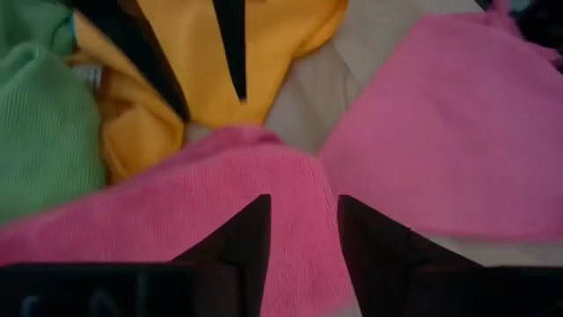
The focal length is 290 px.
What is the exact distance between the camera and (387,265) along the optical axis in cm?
6.8

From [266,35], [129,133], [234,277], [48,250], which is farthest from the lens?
[266,35]

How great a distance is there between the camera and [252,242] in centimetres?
6.8

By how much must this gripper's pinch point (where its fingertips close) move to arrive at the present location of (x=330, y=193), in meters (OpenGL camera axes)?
(0.024, -0.005, -0.099)

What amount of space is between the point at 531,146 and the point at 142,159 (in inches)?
11.61

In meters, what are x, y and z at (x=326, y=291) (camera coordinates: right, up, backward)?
(0.029, -0.089, -0.193)

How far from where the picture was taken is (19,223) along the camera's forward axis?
184 millimetres

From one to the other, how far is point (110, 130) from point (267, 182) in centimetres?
12.9

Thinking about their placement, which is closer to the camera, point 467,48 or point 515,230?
point 515,230

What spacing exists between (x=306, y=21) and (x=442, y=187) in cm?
18.4

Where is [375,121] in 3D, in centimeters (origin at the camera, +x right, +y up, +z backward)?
(7.5, 3.2, -23.2)

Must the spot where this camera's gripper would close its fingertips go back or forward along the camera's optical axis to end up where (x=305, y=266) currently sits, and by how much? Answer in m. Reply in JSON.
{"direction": "forward", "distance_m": 0.088}

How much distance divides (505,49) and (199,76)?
0.802 feet

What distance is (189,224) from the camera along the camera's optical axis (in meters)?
0.201

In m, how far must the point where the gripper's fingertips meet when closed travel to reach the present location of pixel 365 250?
0.033

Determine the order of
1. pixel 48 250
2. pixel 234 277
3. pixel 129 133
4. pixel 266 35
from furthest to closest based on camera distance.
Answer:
1. pixel 266 35
2. pixel 129 133
3. pixel 48 250
4. pixel 234 277

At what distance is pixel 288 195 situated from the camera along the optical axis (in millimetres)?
205

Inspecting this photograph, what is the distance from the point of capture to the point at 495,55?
0.221 metres

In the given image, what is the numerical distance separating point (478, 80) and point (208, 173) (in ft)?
0.729

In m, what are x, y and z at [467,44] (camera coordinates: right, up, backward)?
(0.151, 0.095, -0.231)

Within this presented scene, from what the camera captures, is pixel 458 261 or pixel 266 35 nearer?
pixel 458 261

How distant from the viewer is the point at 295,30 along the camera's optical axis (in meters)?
0.259

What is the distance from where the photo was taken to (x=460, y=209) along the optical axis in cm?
20.5

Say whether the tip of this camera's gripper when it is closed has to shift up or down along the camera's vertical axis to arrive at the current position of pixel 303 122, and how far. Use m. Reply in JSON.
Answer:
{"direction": "up", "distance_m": 0.051}

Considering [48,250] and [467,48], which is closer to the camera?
[48,250]

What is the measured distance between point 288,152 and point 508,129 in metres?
0.168

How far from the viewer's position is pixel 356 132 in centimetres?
23.0
